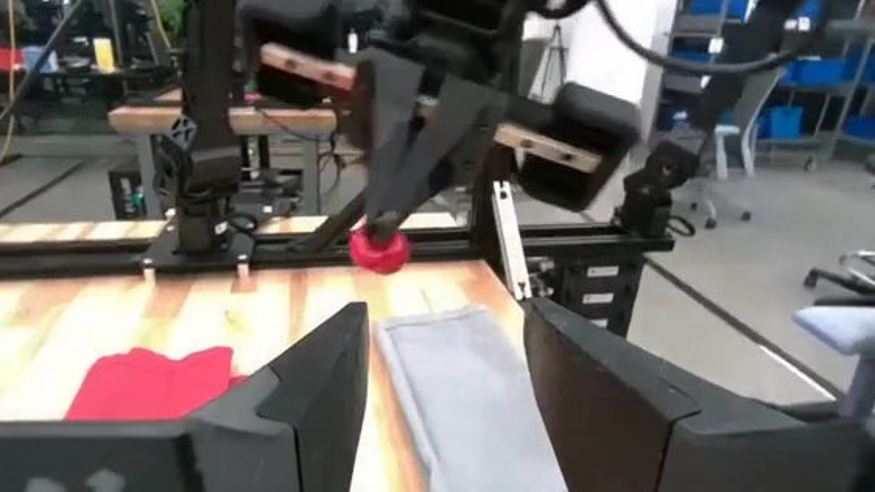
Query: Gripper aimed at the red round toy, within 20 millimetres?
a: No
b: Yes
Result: a
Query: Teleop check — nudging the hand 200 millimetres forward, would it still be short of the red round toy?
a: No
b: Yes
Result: a
